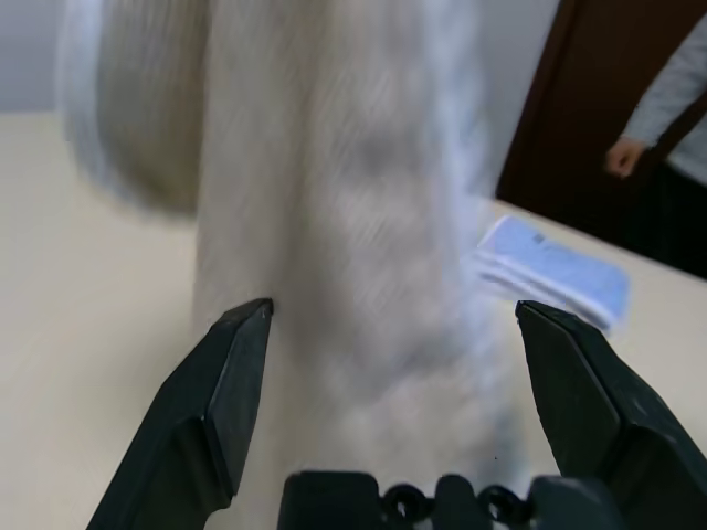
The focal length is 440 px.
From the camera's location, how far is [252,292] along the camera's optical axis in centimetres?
14.6

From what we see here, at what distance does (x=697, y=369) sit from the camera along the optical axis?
42.0 centimetres

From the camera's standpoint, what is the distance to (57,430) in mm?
269

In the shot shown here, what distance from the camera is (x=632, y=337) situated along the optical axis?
45.0 centimetres

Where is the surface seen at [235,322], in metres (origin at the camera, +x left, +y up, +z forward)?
(0.028, -0.013, 0.099)

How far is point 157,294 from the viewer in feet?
1.310

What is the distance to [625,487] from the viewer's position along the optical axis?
75mm

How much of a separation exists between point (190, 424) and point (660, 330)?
538 mm

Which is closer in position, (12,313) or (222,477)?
(222,477)

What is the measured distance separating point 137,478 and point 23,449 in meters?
0.268

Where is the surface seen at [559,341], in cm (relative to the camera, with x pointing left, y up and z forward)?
(-4.6, -1.7, 9.7)

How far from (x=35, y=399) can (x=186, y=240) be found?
0.236 m

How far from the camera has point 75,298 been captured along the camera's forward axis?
0.378m

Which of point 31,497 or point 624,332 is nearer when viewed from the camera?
point 31,497

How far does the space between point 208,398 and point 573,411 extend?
7.2 cm

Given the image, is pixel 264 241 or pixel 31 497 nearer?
pixel 264 241

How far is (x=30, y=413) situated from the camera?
0.908ft
